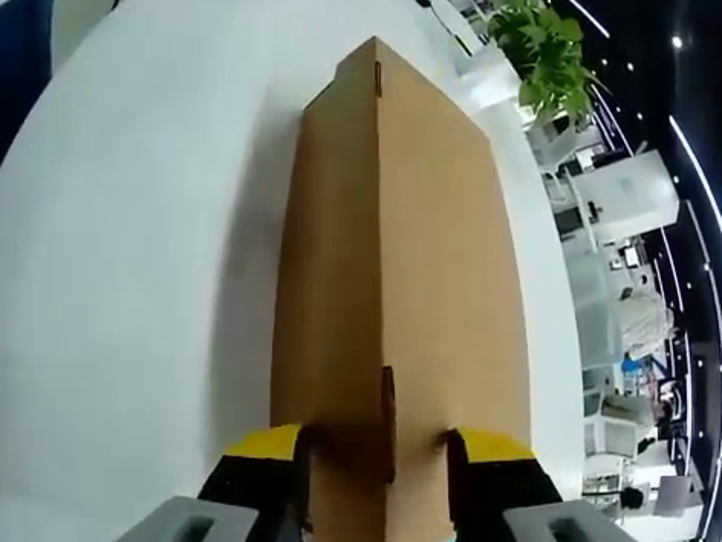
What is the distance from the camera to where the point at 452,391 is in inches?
4.93

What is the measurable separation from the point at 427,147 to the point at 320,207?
0.069 metres

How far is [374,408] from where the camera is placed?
10.2 cm

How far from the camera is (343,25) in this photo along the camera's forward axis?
1.118 feet

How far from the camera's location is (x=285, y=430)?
9.8cm

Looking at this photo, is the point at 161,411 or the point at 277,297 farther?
the point at 277,297

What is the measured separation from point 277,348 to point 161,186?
0.377 feet

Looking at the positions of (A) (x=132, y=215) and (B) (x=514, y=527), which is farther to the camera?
(A) (x=132, y=215)

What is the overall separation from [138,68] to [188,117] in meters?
0.058

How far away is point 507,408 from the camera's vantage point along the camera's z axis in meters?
0.158

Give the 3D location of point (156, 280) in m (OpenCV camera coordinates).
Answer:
(-0.106, 0.004, 0.144)

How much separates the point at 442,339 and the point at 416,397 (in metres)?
0.030

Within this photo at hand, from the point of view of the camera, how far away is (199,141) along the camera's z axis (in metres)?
0.177

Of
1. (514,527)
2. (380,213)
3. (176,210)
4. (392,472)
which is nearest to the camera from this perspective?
(514,527)

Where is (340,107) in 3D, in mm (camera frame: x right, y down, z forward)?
(-13, -100, 180)

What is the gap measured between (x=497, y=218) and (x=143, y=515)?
11.38 inches

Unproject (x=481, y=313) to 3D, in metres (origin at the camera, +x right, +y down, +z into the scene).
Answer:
(0.063, 0.022, 0.161)

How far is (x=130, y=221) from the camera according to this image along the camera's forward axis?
138mm

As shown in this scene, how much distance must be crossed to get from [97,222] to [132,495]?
13.8 centimetres

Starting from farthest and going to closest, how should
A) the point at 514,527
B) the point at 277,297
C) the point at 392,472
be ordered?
1. the point at 277,297
2. the point at 392,472
3. the point at 514,527

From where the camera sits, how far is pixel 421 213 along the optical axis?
146mm

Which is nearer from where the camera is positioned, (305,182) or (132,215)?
(132,215)

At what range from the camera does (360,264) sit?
0.126 m
